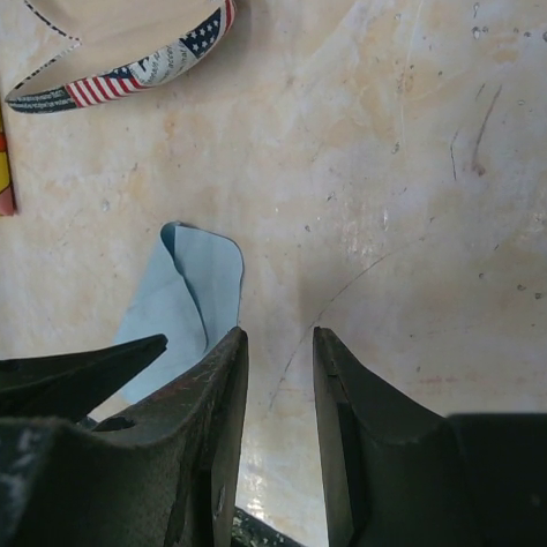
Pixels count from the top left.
**Question:** Robot self-check: advance 4.9cm in gripper direction; still short of the light-blue cloth at (187, 296)? Yes or no?
**Answer:** Yes

**Question:** Where is the light-blue cloth at (187, 296) left-right relative to the gripper fingers, and how far? Use centimetres.
**Answer:** Roughly 5.5cm left for the light-blue cloth at (187, 296).

